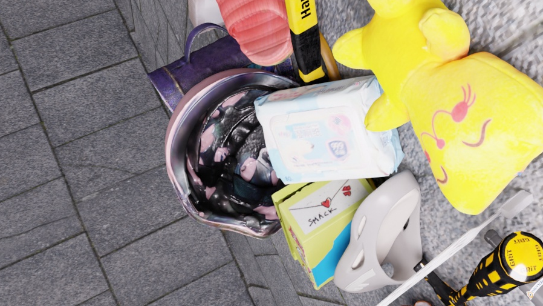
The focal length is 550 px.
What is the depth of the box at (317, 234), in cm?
79.0
